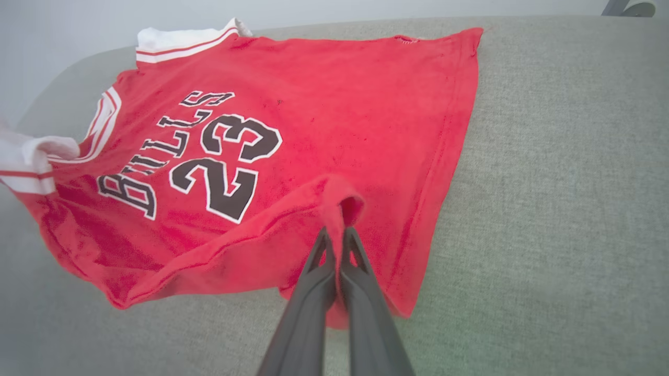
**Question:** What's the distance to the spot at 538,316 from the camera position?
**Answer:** Estimated at 13.8 centimeters.

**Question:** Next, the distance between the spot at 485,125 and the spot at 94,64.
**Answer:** Close to 61.2 centimeters.

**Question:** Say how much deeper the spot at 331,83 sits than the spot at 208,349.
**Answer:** About 6.3 centimeters further away.

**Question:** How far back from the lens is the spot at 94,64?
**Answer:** Close to 42.9 centimeters.

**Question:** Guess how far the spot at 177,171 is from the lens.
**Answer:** 22.8 centimeters.

